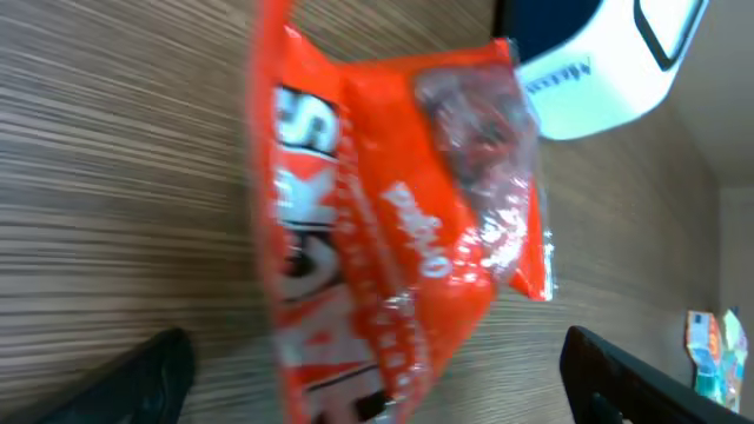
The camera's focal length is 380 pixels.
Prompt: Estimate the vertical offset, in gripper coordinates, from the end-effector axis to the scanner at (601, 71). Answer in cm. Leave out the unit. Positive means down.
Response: -5.5

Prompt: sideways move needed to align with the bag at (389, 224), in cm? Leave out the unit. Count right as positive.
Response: 0.4

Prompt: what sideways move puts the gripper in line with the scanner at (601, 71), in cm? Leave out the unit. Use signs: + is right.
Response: 9.9

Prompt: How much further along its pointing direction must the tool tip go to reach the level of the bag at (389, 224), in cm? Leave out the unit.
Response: 1.1

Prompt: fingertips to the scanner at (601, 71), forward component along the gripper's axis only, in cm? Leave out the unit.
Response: 10.6

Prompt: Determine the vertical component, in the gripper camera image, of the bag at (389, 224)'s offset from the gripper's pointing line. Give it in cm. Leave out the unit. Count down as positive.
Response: -2.9

